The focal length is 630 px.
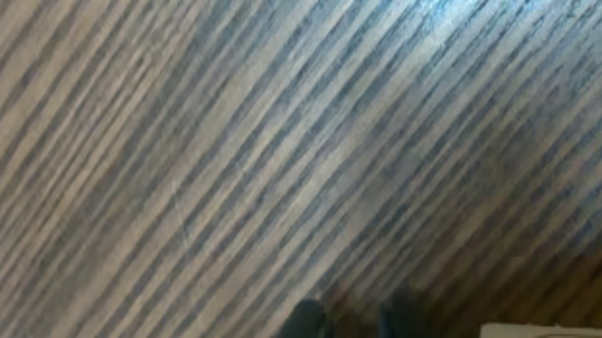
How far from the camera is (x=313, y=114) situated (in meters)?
0.10

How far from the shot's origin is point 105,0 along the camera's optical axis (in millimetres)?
113

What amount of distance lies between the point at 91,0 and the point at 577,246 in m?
0.09

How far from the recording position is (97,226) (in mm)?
119

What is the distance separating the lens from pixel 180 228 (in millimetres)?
113

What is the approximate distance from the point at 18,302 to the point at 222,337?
4.3cm

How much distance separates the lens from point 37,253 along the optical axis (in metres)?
0.12

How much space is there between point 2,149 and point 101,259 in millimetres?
29

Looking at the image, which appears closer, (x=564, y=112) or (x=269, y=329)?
(x=564, y=112)

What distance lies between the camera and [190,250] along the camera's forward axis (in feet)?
0.37

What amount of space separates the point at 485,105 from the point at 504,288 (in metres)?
0.03

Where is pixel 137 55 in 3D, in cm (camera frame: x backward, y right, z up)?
(-11.2, -2.8, 2.0)

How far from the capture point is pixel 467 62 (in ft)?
0.31

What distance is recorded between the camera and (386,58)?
3.82 inches

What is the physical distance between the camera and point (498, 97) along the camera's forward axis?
92 mm

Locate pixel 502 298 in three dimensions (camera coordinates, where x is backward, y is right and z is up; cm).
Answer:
(-9.6, 3.1, -2.0)

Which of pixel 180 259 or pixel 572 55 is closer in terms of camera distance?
pixel 572 55

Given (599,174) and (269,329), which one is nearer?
(599,174)

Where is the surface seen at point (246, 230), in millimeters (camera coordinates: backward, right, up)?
(-109, -9, -10)

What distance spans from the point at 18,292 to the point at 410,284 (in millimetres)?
76

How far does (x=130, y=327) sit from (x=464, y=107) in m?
0.07
